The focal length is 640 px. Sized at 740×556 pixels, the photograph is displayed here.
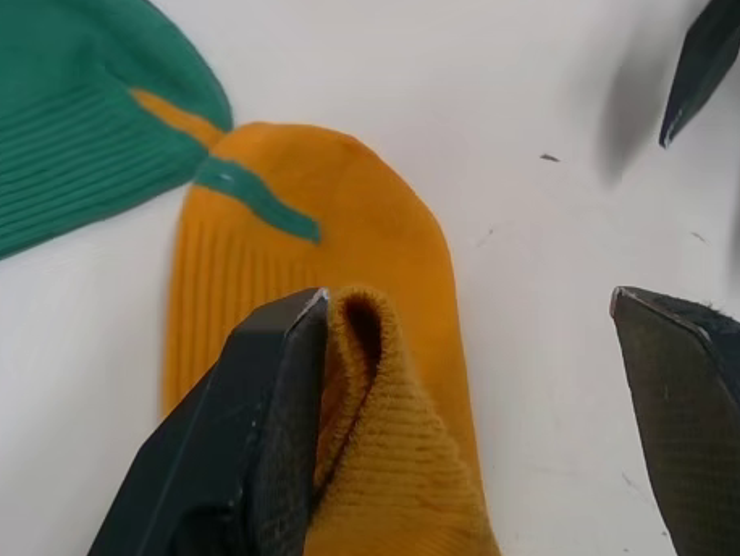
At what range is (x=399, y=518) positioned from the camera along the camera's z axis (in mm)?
101

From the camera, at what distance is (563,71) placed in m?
0.250

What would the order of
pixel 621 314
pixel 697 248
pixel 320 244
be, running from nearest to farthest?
pixel 621 314 < pixel 320 244 < pixel 697 248

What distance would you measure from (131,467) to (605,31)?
0.277m

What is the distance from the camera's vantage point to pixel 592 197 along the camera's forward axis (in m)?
0.216

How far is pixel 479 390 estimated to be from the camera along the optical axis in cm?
16.9

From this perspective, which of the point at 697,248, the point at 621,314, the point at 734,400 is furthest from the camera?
the point at 697,248

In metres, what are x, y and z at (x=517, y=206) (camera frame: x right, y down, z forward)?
(0.048, -0.024, 0.206)

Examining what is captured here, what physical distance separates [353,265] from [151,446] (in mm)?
105

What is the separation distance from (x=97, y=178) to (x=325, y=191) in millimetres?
63

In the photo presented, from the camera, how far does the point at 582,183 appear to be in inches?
8.61

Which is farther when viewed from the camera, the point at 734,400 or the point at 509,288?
the point at 509,288

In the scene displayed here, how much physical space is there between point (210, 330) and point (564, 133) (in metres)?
0.150

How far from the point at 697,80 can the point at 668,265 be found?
6.1cm

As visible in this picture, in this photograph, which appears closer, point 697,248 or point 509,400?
point 509,400

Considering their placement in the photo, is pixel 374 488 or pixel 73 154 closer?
pixel 374 488

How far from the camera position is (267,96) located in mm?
212

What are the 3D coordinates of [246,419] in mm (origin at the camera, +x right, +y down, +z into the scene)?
(-12, 14, 66)

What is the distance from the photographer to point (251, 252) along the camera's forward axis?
0.152 metres

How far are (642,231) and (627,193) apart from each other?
1.7 cm

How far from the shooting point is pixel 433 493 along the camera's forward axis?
10.1 cm

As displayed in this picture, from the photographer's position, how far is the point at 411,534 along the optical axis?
0.338ft

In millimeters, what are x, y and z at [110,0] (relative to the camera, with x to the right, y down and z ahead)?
(-77, -83, 191)
